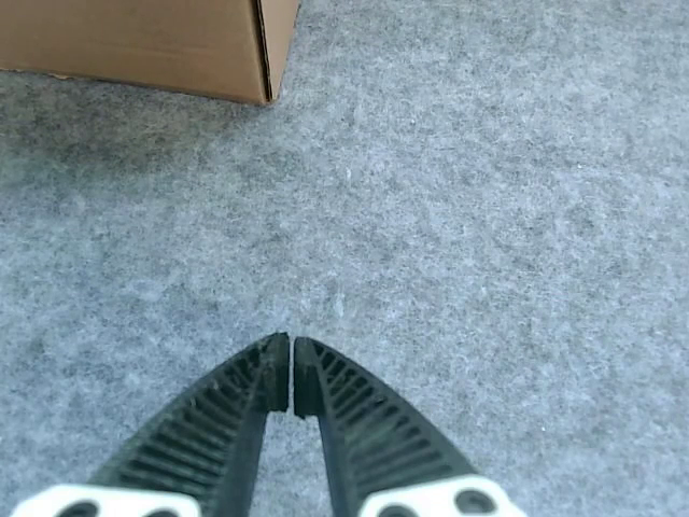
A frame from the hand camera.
<question>Distance from the spot at pixel column 578, row 404 to the spot at pixel column 138, row 73?
A. 436 millimeters
B. 659 millimeters
C. 191 millimeters
D. 289 millimeters</question>
<answer>C</answer>
<question>Going by depth from the camera, is the spot at pixel column 257, row 363 the nearer one relative to the spot at pixel column 578, row 404?
A. Yes
B. No</question>
<answer>A</answer>
<question>Estimate how far the spot at pixel column 543, row 70 lies from the spot at pixel column 257, row 363 in the physical scene.
A. 118 millimeters
B. 169 millimeters</question>
<answer>B</answer>
<question>What depth does the camera see the spot at pixel column 192, row 229 at?
A. 171 millimeters
B. 98 millimeters
C. 299 millimeters</question>
<answer>A</answer>
